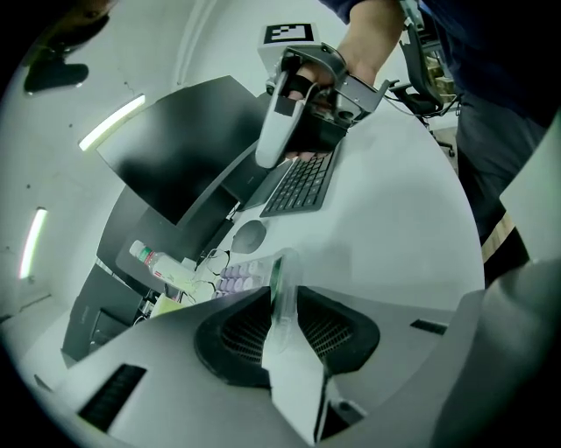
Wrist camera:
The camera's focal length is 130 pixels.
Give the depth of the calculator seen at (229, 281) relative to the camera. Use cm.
15.2 centimetres.
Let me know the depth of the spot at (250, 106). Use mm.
386 millimetres.
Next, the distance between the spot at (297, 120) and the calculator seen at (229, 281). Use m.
0.197 metres.
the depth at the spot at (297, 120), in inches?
4.3 inches.
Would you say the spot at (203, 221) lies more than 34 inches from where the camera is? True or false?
False.
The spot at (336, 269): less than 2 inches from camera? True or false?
False.
